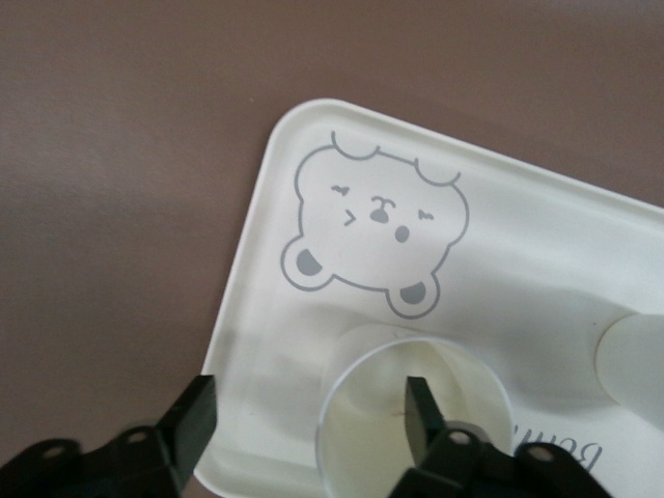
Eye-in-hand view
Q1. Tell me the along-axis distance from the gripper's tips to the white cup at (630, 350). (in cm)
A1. about 6.1 cm

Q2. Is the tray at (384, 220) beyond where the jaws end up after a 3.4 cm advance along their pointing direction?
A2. yep

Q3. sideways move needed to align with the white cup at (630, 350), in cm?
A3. 17.7 cm right

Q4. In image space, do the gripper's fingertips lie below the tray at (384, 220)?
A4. yep

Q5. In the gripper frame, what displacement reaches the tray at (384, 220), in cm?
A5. 3.8 cm right; 7.5 cm up; 6.9 cm forward

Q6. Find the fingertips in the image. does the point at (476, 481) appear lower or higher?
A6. lower

